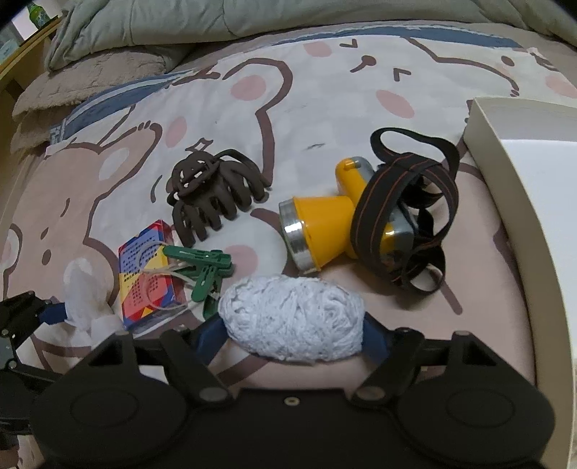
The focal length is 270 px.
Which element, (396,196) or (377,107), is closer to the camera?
(396,196)

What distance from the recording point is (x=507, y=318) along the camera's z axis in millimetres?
134

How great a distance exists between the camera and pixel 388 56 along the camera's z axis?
24.6cm

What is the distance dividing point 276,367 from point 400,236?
10.7 cm

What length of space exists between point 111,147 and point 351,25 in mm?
443

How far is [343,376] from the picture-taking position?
14.6 cm

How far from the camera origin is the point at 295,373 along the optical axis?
0.153 m

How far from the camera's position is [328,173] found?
0.692ft

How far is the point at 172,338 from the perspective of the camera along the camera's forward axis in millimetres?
84

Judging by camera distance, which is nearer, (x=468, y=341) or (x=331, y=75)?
(x=468, y=341)

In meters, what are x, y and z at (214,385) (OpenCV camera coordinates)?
(-0.020, 0.033, 0.058)

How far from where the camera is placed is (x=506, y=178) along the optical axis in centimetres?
13.9

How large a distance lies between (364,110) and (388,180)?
0.472 feet

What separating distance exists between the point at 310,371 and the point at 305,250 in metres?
0.073

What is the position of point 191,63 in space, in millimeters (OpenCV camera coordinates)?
(-206, -376, 417)

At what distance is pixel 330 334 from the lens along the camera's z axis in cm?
11.1

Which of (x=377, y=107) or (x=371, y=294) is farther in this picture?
(x=377, y=107)

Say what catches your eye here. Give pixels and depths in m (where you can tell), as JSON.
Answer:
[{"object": "white yarn ball", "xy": [292, 318], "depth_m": 0.112}, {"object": "yellow headlamp", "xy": [324, 227], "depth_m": 0.149}, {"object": "white open box", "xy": [533, 216]}]
